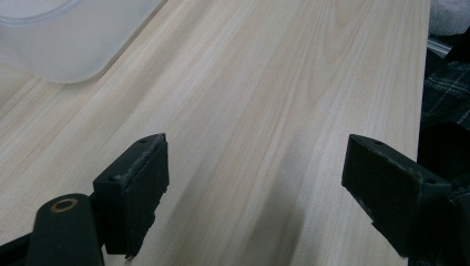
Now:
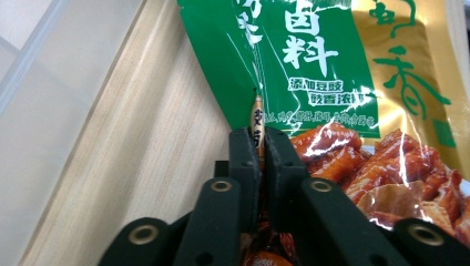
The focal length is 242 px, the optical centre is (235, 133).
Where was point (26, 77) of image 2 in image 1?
out of view
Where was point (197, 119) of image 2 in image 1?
[224, 29]
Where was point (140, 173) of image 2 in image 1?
[180, 50]
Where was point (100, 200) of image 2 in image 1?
[152, 59]
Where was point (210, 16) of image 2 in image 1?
out of view
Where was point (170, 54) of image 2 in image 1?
out of view
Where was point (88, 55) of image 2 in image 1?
out of view
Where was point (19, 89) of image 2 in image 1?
out of view
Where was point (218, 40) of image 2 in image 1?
out of view
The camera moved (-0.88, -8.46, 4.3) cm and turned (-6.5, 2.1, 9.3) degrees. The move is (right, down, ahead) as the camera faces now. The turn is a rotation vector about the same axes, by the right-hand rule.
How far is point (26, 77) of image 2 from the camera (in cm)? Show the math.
In image 1: out of view, so can't triangulate
Depth by eye ~ 12.1 cm
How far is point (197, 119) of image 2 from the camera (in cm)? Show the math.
In image 1: (224, 29)
Lens distortion: small
With the camera's turn undone = (224, 29) rotated by (6.5, -2.1, -9.3) degrees = (194, -2)
Shift in y = -2 - 119 = -121 px
Pixels from centre = -2 - 133 = -135 px
Depth = (focal length * move down - pixels from centre * move ahead) / shift = (242 * (-8.46) - (-135) * 4.3) / (-121) = (-2047.32 - (-580.5)) / (-121) = -1466.82 / (-121) = 12.1 cm
